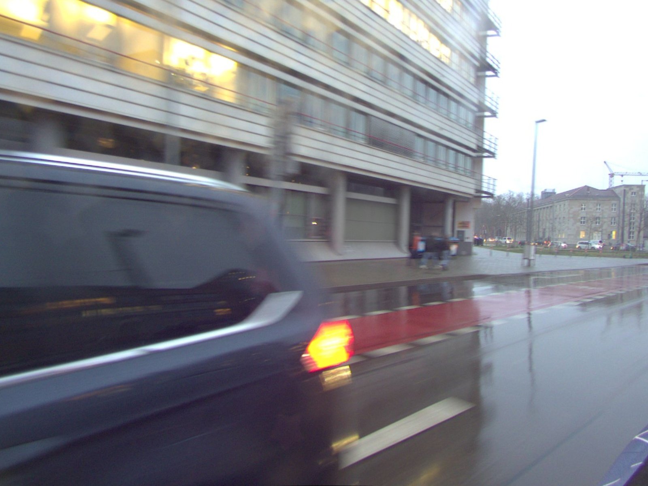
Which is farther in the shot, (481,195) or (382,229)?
(481,195)

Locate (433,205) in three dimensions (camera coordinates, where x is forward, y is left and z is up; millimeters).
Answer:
(34513, -9661, 3130)

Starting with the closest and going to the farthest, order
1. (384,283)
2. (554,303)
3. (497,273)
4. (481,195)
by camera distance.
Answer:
1. (554,303)
2. (384,283)
3. (497,273)
4. (481,195)

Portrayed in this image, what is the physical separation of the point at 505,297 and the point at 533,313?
2243 millimetres

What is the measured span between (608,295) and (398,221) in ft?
45.2

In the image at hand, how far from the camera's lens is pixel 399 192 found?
80.3ft

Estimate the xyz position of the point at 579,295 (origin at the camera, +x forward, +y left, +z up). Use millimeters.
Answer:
(11128, -7205, -1402)

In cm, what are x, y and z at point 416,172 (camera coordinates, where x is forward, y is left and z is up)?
(2337, -562, 398)

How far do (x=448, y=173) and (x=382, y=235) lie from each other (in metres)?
6.96

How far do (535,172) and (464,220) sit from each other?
9.64 metres

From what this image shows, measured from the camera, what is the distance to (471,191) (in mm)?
28981

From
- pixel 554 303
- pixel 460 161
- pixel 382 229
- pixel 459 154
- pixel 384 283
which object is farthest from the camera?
pixel 460 161

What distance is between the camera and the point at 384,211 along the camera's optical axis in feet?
76.1

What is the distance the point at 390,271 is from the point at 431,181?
10.8 meters

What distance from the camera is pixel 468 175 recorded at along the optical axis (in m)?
28.7

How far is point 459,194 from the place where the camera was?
3388 cm

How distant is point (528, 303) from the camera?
31.5 ft

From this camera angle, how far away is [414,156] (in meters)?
23.4

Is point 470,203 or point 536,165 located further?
point 470,203

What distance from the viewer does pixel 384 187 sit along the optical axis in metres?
23.4

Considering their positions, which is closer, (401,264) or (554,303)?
(554,303)

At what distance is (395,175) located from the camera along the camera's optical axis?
2197 centimetres

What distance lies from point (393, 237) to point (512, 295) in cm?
1334
